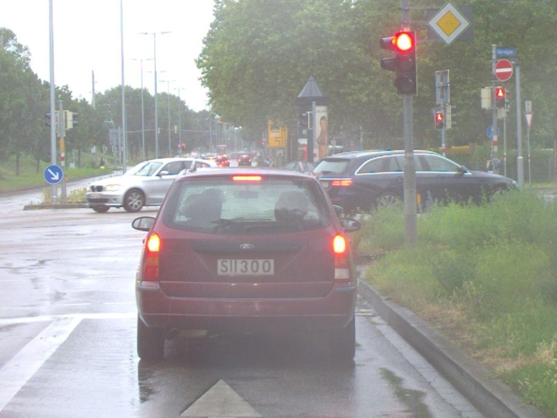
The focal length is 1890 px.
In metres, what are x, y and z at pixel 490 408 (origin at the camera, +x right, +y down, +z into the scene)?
(1.33, 1.24, 11.94)

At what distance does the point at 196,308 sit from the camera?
13.7 metres

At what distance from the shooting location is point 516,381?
12012 millimetres

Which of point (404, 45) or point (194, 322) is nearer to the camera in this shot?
point (194, 322)

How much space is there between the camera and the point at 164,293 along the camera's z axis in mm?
13792

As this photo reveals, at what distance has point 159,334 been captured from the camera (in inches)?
550

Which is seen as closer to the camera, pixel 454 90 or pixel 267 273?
pixel 267 273

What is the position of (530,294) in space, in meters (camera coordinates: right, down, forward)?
(1.95, 0.66, 14.64)

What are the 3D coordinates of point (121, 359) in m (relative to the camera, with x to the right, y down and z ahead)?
(-1.15, 1.09, 13.86)

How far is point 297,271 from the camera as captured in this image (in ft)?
44.9

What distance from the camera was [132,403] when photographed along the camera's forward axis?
546 inches

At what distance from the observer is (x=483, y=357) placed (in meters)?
13.6

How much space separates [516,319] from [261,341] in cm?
195

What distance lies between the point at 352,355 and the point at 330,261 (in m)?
1.16

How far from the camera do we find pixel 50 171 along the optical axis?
58.5m

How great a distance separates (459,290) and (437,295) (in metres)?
0.56

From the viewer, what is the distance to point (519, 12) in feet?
48.0

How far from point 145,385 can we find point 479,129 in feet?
10.7

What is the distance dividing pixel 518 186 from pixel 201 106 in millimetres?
2513

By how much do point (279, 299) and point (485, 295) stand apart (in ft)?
11.8

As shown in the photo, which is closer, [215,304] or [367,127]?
[215,304]
